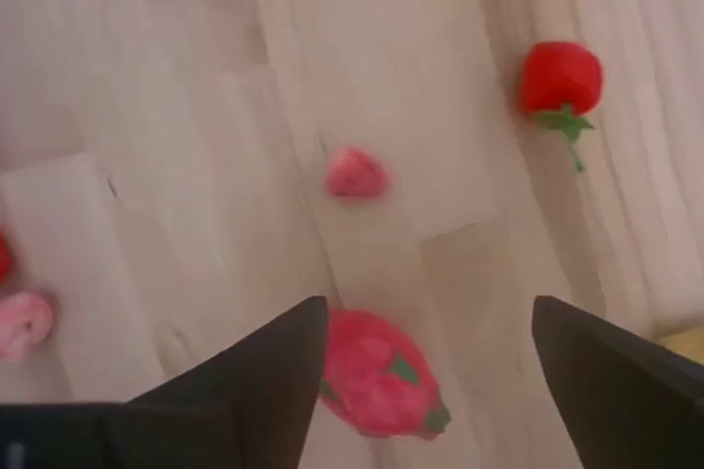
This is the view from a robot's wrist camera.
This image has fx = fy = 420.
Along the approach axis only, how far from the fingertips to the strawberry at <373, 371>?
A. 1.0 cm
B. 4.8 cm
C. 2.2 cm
B. 4.8 cm
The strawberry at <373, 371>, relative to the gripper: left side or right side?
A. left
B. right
A. left
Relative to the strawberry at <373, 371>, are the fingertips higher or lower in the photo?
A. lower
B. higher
B. higher
